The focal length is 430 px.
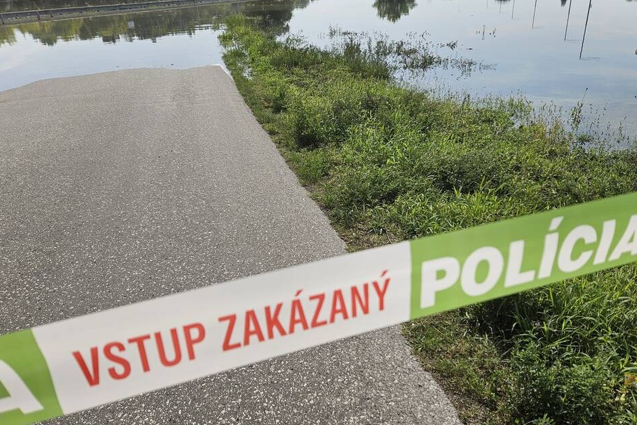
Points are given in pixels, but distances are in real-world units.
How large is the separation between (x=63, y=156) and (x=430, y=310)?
7313 millimetres

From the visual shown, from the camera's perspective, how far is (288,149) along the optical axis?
7.27 m

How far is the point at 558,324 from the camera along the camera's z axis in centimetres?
301

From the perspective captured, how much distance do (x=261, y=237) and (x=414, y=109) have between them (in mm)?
5325

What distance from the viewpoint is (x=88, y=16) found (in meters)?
44.2

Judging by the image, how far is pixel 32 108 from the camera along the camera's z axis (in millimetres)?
10807

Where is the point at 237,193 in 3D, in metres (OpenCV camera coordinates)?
(-1.06, -0.25, 5.65)

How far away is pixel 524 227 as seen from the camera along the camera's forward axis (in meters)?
1.96

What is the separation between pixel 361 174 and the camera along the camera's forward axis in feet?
18.3

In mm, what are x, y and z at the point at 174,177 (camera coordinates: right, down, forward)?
(-2063, -502, 6212)

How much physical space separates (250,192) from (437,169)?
2.45 metres

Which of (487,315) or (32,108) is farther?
(32,108)

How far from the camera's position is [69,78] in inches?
585

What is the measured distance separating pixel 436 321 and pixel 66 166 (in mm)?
6221

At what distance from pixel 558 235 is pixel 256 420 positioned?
1.95m

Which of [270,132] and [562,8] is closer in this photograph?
[270,132]

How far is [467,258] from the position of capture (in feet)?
6.30

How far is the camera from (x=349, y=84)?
1092 cm

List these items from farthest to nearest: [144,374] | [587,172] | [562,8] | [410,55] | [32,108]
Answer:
[562,8]
[410,55]
[32,108]
[587,172]
[144,374]

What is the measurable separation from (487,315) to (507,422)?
84cm

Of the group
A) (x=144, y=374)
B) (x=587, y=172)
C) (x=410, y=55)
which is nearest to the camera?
(x=144, y=374)

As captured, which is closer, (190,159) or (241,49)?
(190,159)

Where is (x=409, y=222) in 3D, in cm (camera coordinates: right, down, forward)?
(95, 10, 454)
